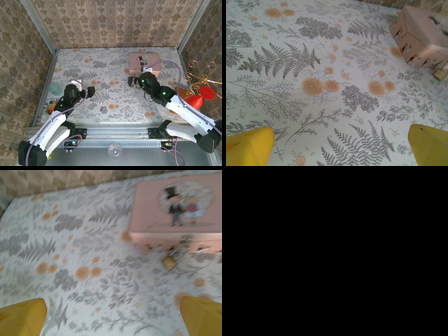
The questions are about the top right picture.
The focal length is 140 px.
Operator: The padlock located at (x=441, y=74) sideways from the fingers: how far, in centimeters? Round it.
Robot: Around 30 centimeters to the right.
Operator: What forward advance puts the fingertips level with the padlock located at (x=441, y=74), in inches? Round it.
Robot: Around 12 inches forward.
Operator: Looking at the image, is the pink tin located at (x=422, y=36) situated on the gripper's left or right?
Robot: For the pink tin located at (x=422, y=36), it's right.
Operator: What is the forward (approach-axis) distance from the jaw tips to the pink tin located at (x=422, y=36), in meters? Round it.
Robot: 0.30 meters forward.
